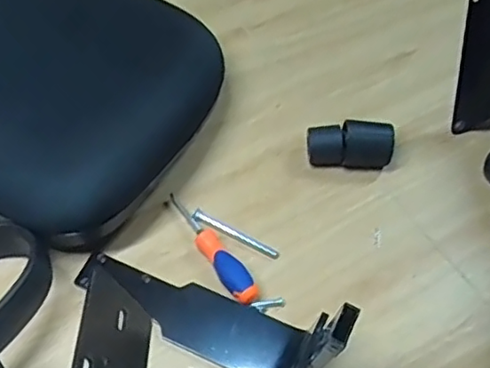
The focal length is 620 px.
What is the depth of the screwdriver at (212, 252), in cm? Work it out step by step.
Edge pixels: (171, 193), (251, 304)
Physical size across the line of sight ≈ 16.6 cm
Size in pixels = √((251 − 171)² + (304 − 193)²) = 137 px
Depth = focal length × physical size ÷ size in pixels = 620 × 16.6 ÷ 137 = 75.1 cm
